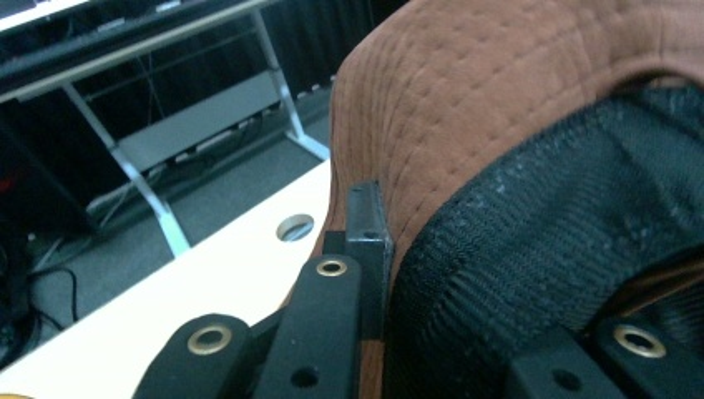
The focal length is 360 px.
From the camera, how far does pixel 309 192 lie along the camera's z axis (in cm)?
50.0

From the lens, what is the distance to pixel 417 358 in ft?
0.235

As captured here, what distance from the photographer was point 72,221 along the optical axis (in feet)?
4.591

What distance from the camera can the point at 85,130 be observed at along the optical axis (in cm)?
161.2

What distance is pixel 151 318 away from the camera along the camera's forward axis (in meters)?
0.391

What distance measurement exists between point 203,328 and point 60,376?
43.1 centimetres

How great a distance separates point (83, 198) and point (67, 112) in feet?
1.363

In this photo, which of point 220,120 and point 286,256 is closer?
point 286,256

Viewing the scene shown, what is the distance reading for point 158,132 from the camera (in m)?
1.489

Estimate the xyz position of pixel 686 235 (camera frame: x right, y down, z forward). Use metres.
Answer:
(0.054, 0.006, 0.058)

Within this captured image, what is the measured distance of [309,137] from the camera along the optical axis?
71.84 inches

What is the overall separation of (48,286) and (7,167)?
49.7 centimetres

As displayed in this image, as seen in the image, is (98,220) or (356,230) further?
(98,220)

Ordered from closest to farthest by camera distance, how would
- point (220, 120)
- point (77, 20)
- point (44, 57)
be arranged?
point (44, 57) → point (77, 20) → point (220, 120)

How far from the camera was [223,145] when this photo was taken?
2050 millimetres

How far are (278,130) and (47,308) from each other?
4.172ft

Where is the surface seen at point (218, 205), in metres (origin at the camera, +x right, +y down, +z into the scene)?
(-0.596, 0.024, 1.604)
